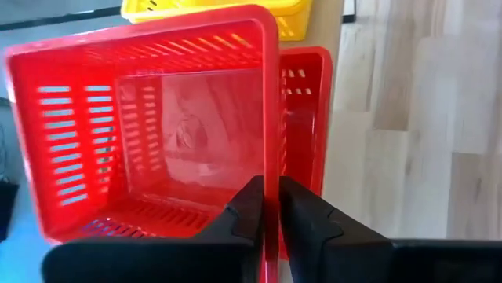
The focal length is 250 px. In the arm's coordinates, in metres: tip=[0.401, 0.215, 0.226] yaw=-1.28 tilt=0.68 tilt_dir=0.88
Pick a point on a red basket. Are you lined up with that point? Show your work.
Red basket: pixel (150, 126)
Going straight down, the gripper lands at: (338, 192)
Error right in the image: about -0.122 m
Error up in the image: about 0.052 m
Image right, in the arm's axes = (cos(yaw), sin(yaw)) = (cos(-1.28), sin(-1.28)) = (0.287, -0.958)
Image up, in the arm's axes = (-sin(yaw), cos(yaw)) = (0.958, 0.287)
Move = error right * image right + error up * image up = -0.122 * (0.287, -0.958) + 0.052 * (0.958, 0.287) = (0.015, 0.132) m
Goal = tip + move = (0.401, 0.215) + (0.015, 0.132) = (0.416, 0.347) m
Distance to move = sqrt(0.015^2 + 0.132^2) = 0.133 m
Lined up (within 0.02 m)? 0.133 >= 0.02, so no
